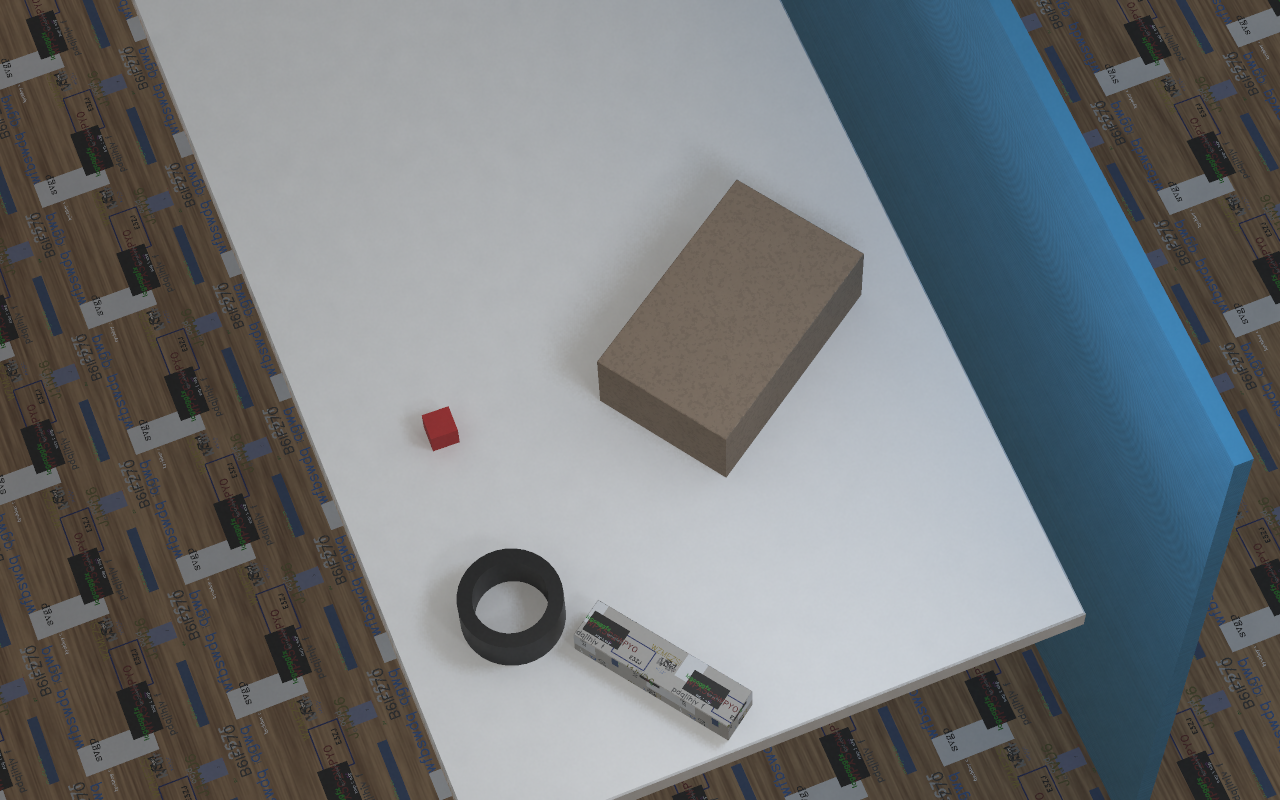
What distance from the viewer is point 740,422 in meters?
3.622

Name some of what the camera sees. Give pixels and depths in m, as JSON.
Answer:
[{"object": "cube", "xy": [440, 428], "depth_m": 3.692}]

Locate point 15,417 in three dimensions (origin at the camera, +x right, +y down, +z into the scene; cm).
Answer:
(-79.4, 2.2, 460.7)

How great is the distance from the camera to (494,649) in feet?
11.730

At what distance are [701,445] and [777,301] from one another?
0.166m

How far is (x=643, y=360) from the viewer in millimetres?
3649

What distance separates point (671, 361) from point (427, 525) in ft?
0.982

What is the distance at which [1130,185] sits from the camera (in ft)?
15.463

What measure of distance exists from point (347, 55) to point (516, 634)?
724mm

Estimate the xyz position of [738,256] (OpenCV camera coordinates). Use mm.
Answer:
(101, -146, 3697)

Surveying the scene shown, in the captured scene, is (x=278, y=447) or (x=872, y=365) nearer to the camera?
(x=872, y=365)

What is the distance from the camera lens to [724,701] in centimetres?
354.5

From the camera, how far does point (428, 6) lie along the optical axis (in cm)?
394.5

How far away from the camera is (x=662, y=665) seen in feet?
11.690

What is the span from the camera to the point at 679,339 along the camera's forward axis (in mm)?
3658

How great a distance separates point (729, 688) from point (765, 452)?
0.278 meters

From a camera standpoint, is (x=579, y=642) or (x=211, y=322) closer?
(x=579, y=642)

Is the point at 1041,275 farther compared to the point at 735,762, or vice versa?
the point at 735,762
